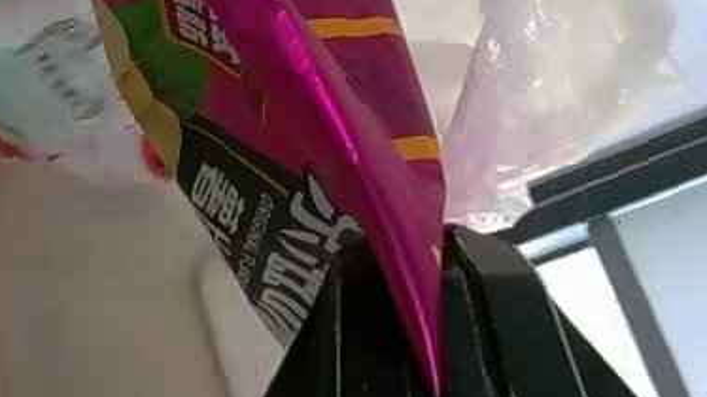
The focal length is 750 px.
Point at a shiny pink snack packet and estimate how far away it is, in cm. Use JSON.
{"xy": [256, 42], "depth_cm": 8.5}
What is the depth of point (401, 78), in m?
0.115
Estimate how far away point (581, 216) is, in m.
0.743
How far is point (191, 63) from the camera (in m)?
0.106
